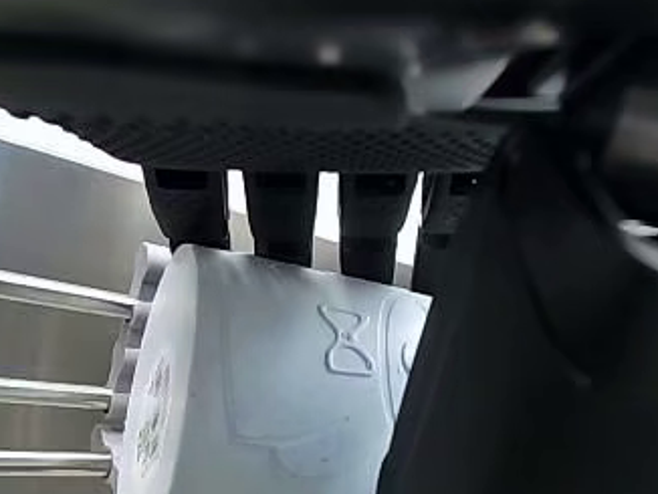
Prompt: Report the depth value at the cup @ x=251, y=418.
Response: 0.091 meters

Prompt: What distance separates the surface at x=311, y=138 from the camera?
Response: 0.070 meters

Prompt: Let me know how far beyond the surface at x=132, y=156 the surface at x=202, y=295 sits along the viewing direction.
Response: 0.021 meters

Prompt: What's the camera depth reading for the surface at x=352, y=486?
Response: 0.092 meters

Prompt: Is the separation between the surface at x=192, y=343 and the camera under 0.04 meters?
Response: no

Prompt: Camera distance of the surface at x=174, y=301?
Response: 0.107 meters

